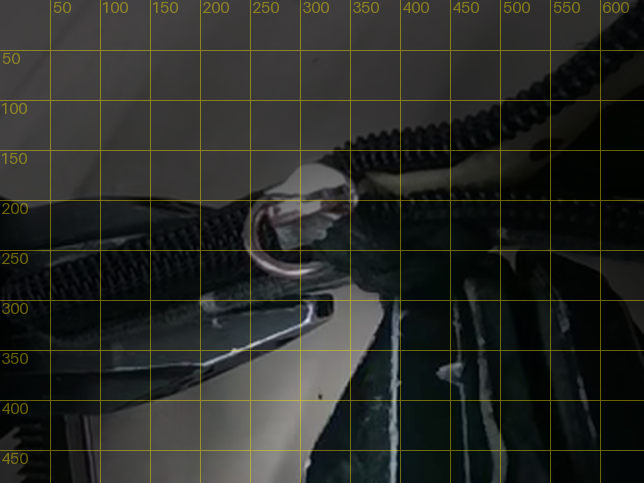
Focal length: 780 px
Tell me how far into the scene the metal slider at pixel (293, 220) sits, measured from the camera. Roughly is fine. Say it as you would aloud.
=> seven centimetres
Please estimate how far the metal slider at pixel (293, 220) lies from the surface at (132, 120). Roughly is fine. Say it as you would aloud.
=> twenty-three centimetres
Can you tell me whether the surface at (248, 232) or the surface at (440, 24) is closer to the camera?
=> the surface at (248, 232)
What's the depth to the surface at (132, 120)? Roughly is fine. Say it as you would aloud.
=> twenty-nine centimetres
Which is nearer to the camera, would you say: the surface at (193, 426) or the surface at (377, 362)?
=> the surface at (377, 362)
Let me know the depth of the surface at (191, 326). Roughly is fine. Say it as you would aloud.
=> eleven centimetres
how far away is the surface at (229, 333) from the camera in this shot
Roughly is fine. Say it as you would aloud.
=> eleven centimetres
